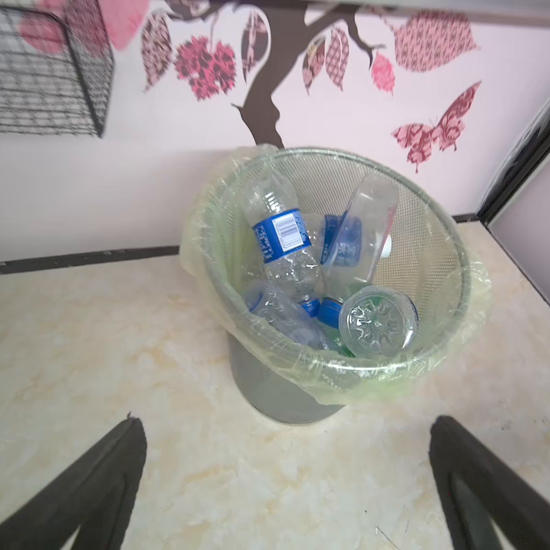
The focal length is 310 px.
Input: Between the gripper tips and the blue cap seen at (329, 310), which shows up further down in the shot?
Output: the gripper tips
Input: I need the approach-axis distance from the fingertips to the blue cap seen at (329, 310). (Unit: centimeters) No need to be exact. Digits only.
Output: 21
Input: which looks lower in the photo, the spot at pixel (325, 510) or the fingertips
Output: the spot at pixel (325, 510)
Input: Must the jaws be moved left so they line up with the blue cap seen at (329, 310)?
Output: no
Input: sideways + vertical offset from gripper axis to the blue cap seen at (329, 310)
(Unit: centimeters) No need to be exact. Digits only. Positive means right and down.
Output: [5, 11]
